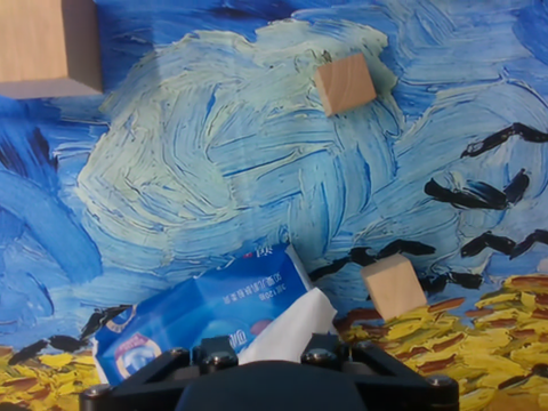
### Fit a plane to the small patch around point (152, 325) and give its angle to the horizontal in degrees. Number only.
15

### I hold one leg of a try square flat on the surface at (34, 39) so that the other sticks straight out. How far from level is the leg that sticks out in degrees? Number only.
89

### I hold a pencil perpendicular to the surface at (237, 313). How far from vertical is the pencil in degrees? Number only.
20

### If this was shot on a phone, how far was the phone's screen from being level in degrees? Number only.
4

